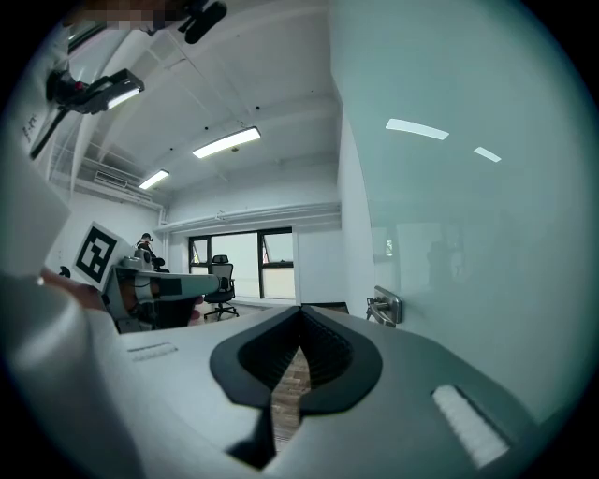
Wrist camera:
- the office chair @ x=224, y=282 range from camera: 8.8 ft.
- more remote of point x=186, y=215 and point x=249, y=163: Point x=186, y=215.
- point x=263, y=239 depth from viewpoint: 11.7 ft.
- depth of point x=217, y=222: 11.5 ft.
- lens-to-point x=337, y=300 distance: 9.0 ft.
